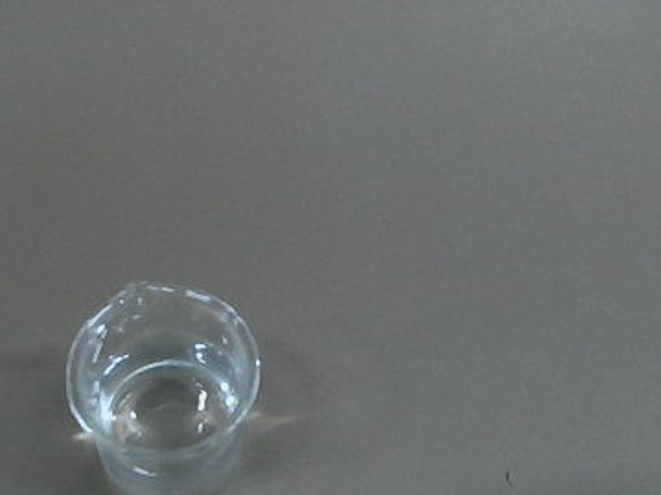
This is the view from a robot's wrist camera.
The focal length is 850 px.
[request] Measure the straight-line distance from the point at <396, 455> to the point at <455, 48>. [metres] Leave out the unit.
[reply] 0.181
[request] what depth is the point at <396, 455> at
[metres] Leave out the unit.
[reply] 0.274
[request] Estimate the camera's range to the point at <459, 359>. [metres] Leave out the unit.
[reply] 0.294
[request] Need depth of the point at <549, 230> from the camera. [metres] Leave out the unit.
[reply] 0.327
[request] From this vantage point, how far off is the point at <455, 48>? [metres] Leave out the unit.
[reply] 0.370
[request] Depth of the point at <199, 118> from the viewer? [metres] Leave out the unit.
[reply] 0.335
[request] I want to know how far the point at <356, 297> is from the camera. [metres] Leave out the unit.
[reply] 0.302
[request] Please verify whether the lens is less than 0.13 metres from the point at <308, 354>.
[reply] Nope.
